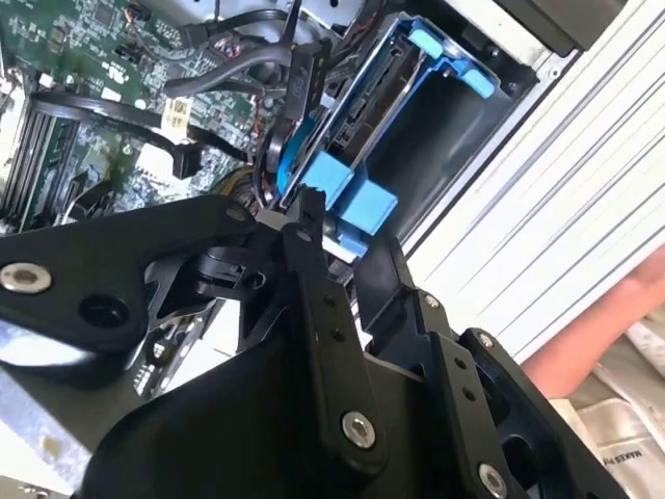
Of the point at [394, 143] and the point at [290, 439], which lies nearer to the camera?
the point at [290, 439]
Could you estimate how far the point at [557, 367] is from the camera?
22 inches
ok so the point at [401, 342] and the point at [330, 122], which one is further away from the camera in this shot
the point at [330, 122]
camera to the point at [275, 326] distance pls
4 inches
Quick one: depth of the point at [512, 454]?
4 inches
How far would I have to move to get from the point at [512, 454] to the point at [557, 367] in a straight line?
22 inches
